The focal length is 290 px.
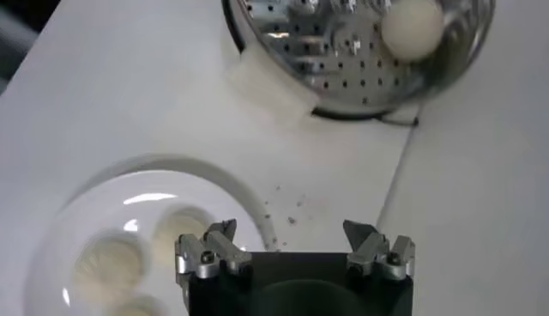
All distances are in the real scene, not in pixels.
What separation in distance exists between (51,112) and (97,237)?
7.27 inches

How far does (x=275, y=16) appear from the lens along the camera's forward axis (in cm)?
32.6

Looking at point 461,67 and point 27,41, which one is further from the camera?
point 27,41

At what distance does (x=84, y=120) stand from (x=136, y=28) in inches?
6.18

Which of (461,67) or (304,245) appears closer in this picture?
(461,67)

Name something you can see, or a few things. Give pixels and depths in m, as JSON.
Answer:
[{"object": "steamer", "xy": [344, 90], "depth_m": 0.343}, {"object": "plate", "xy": [113, 211], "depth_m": 0.392}]

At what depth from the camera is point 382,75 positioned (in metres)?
0.36

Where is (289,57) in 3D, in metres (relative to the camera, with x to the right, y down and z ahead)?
(0.014, -0.119, 0.328)

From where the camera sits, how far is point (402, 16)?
1.082 feet

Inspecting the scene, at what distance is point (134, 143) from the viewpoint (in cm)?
41.5

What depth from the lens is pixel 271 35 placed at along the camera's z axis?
324 mm

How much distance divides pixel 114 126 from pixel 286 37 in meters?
0.28

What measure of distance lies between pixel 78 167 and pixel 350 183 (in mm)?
417

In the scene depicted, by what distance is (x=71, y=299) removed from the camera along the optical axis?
37.7cm

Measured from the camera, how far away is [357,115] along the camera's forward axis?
1.112 ft

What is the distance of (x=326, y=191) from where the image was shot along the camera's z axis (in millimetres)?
481

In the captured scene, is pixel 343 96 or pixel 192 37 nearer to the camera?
pixel 343 96

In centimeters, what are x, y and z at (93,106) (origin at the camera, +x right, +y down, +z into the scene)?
(-26.3, -7.9, 40.5)
